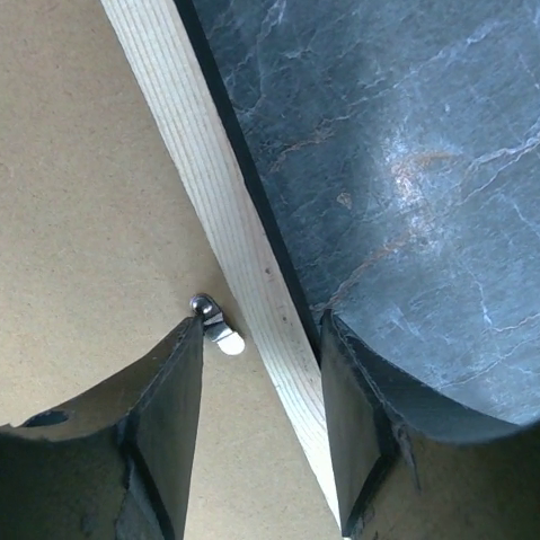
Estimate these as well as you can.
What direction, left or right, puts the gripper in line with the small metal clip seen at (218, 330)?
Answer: left
